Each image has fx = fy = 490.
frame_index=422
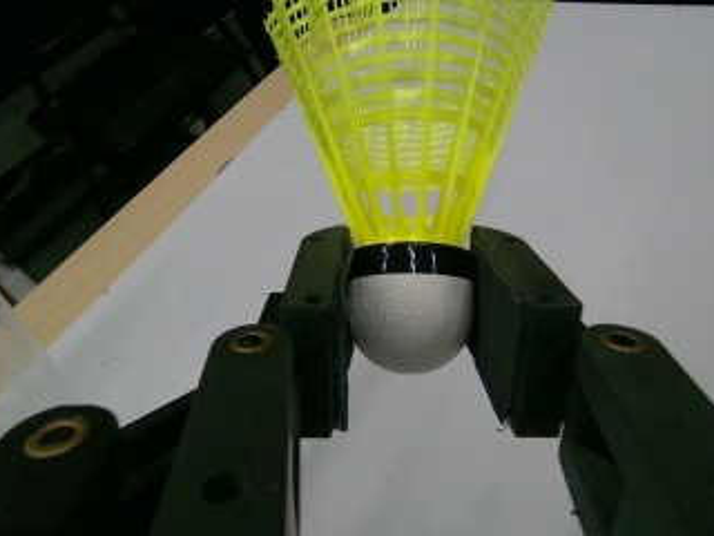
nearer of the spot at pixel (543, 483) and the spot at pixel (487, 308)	spot at pixel (487, 308)
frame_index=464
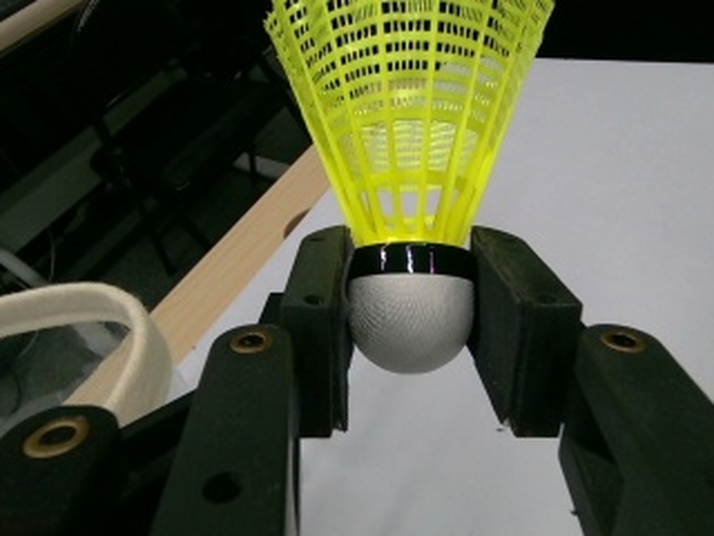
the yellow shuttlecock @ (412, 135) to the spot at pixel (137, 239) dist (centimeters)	177
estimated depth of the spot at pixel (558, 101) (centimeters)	41
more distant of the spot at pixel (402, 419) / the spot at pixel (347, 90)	spot at pixel (402, 419)
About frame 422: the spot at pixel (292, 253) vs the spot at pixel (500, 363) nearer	spot at pixel (500, 363)
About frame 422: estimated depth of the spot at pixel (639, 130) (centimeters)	29
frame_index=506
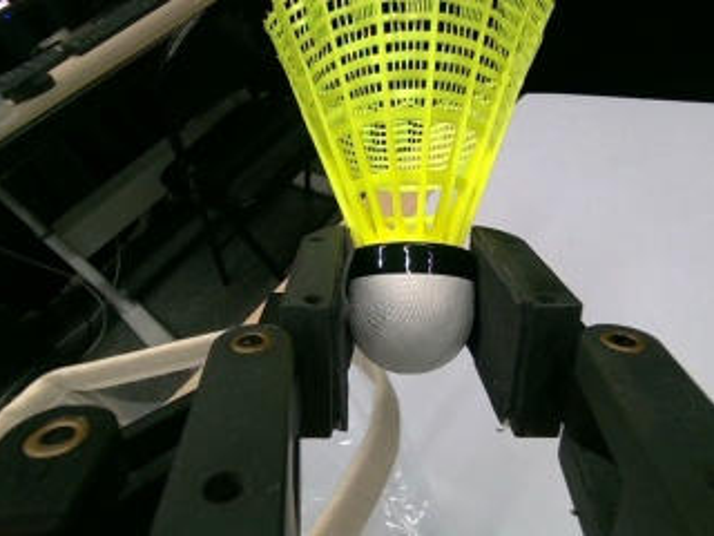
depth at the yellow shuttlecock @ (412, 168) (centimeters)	8
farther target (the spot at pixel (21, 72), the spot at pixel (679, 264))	spot at pixel (21, 72)
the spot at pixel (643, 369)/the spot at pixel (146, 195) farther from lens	spot at pixel (146, 195)
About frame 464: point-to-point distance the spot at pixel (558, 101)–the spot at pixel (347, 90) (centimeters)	39
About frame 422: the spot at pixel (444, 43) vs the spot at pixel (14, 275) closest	spot at pixel (444, 43)
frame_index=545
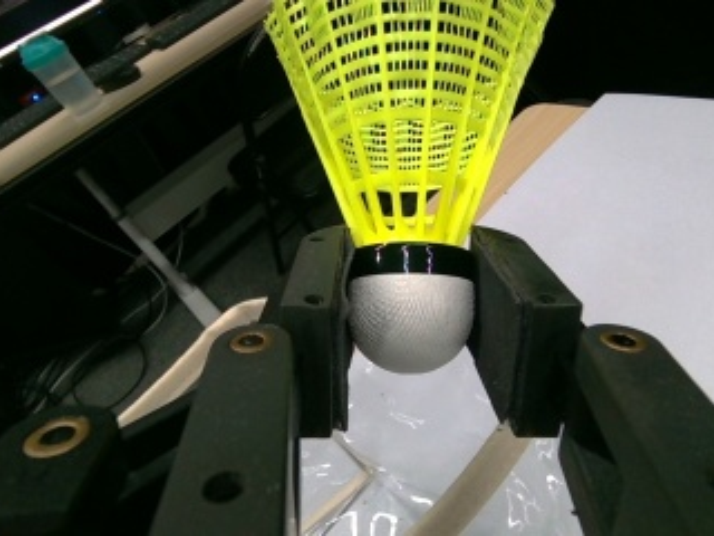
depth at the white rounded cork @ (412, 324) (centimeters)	8
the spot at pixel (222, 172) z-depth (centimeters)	159
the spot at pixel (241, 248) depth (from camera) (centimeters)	179
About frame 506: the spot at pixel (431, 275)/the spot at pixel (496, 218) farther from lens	spot at pixel (496, 218)
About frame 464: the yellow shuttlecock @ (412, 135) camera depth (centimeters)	8
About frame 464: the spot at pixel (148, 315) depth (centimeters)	10
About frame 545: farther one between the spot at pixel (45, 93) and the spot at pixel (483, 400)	spot at pixel (45, 93)
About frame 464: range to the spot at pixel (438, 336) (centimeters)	8
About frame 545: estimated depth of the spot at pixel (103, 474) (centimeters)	6
